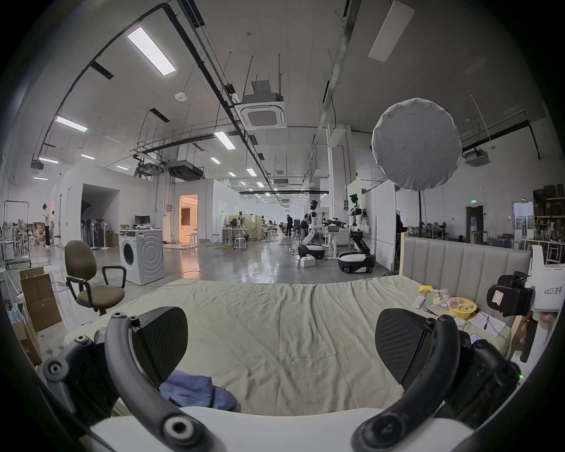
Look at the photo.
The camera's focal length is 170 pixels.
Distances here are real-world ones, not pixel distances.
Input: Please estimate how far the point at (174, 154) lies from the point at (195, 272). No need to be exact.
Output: 255 inches.
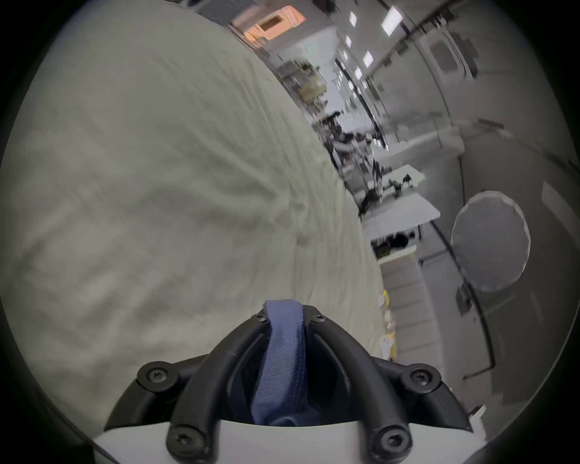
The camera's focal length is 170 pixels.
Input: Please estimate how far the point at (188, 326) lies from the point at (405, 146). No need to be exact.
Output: 269 inches.
